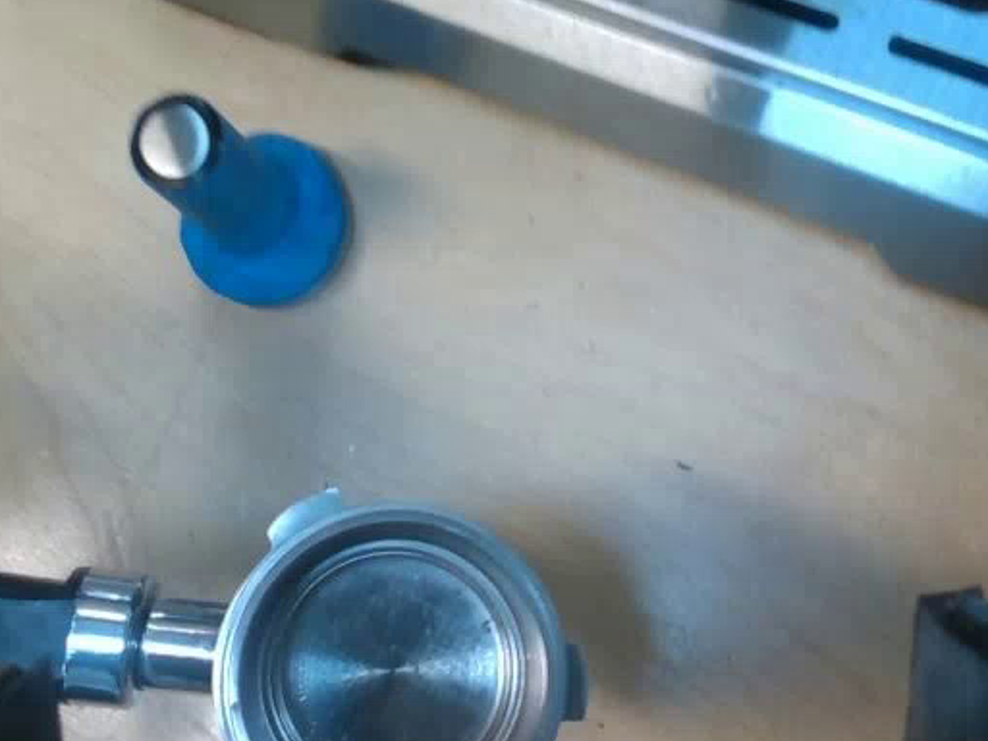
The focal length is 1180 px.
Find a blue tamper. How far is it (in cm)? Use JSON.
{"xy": [251, 205], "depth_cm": 31.4}
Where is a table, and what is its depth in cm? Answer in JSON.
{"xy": [686, 410], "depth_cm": 32.5}
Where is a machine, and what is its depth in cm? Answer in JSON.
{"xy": [686, 82], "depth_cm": 28.0}
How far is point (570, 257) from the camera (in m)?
0.337
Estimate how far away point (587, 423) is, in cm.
33.0
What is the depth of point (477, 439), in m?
0.336
